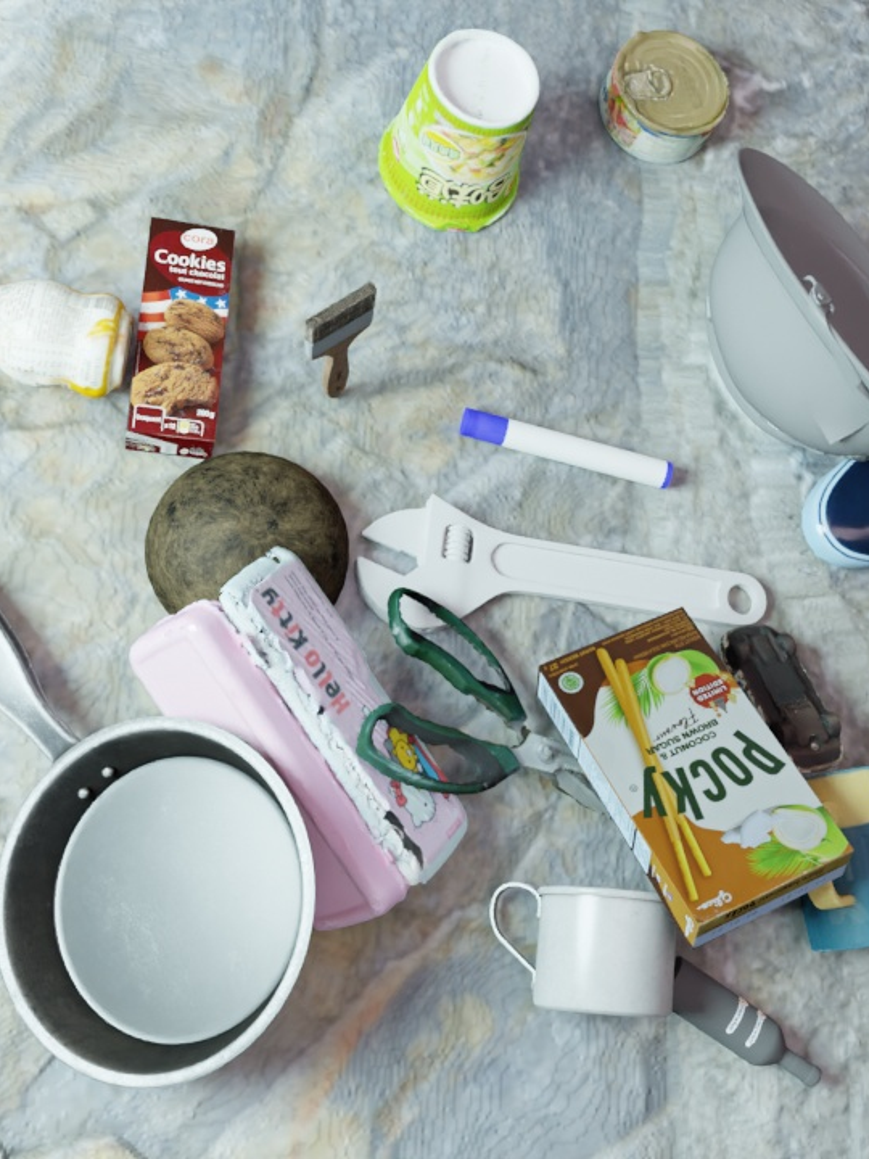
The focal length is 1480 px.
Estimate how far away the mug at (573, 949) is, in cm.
85.7
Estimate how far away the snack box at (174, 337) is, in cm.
90.2
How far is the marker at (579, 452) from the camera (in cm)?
96.7
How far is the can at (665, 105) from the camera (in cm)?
104.8
